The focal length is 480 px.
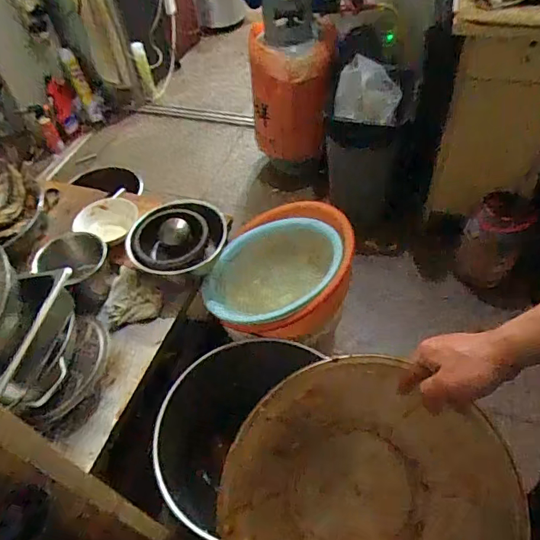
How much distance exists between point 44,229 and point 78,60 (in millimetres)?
1447

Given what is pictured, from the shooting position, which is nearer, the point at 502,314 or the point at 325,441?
the point at 325,441

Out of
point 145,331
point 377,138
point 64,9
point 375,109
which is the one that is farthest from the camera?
point 64,9

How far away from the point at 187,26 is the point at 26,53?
896 millimetres

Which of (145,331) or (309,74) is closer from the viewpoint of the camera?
(145,331)

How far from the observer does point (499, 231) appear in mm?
1458

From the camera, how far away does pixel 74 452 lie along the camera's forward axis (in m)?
0.885

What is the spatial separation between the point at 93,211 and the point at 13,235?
215 mm

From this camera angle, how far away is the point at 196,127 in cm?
225.5

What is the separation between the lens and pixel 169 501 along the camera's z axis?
0.875m

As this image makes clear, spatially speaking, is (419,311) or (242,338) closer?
(242,338)

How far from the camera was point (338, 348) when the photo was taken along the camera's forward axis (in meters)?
1.555

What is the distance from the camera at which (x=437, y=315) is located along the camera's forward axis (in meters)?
1.637

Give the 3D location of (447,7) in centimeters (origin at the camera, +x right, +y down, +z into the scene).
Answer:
(50.4, -74.4, 134.5)

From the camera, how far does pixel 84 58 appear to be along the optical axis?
2.301 m

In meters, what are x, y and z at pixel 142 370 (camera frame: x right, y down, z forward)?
(-0.272, 0.214, 1.014)

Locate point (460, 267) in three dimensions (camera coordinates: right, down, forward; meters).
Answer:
(0.696, -0.008, 1.733)

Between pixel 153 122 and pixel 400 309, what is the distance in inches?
57.98

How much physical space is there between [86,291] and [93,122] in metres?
1.704

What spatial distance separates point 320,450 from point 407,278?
1.288 metres

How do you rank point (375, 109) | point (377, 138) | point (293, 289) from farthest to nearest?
point (375, 109) → point (377, 138) → point (293, 289)

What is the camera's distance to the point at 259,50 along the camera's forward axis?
5.810 ft

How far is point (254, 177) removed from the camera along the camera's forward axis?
7.277 ft
